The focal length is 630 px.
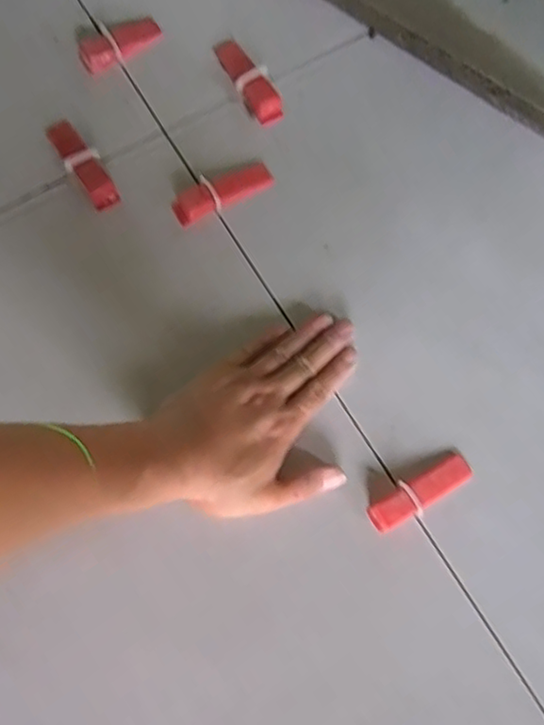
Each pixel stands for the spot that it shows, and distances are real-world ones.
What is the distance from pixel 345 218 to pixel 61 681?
437 millimetres

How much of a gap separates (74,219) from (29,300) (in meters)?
0.078

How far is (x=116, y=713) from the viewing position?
428mm

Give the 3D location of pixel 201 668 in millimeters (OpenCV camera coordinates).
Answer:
(-52, 226, 444)

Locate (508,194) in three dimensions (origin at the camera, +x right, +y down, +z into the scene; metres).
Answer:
(0.196, -0.137, 0.553)

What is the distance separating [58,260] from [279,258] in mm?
184

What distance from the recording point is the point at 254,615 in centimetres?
45.7

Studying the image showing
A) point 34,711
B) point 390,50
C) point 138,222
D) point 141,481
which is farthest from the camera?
point 390,50

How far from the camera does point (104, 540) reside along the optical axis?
45.2cm

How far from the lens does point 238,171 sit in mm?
543

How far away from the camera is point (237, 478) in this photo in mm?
425

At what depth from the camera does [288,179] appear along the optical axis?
572mm

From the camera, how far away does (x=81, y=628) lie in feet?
1.441

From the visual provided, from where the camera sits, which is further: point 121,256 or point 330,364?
point 121,256

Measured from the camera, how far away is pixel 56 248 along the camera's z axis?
0.530m

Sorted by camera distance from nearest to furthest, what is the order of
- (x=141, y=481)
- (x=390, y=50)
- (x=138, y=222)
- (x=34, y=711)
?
(x=141, y=481), (x=34, y=711), (x=138, y=222), (x=390, y=50)

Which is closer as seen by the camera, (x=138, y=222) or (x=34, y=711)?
(x=34, y=711)

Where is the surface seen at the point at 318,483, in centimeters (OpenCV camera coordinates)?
(3.3, 8.7, 44.7)

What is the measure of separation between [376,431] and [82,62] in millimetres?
393

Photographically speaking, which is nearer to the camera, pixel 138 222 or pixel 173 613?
pixel 173 613

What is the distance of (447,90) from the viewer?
1.923 ft

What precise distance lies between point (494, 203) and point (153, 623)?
43.9 cm

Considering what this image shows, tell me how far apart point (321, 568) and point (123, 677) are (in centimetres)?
16.6
